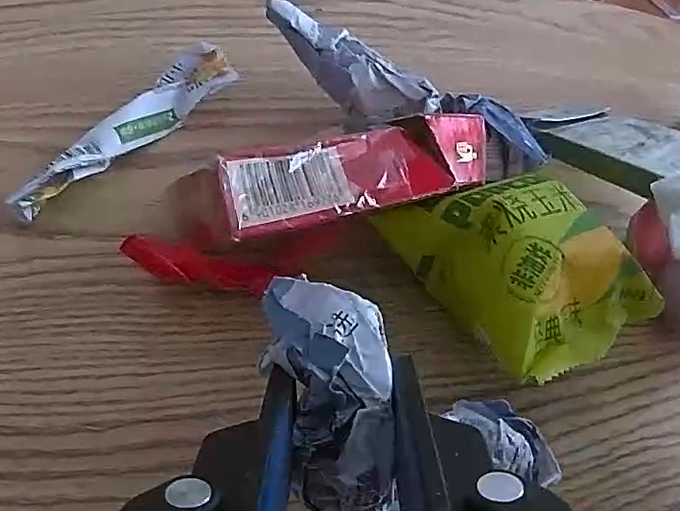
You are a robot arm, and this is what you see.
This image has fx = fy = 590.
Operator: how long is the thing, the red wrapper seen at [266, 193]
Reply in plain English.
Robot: I'd guess 111 mm.
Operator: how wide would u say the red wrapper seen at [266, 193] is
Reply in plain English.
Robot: Around 22 mm across.
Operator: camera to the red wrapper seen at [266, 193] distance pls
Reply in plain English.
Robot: Close to 154 mm.
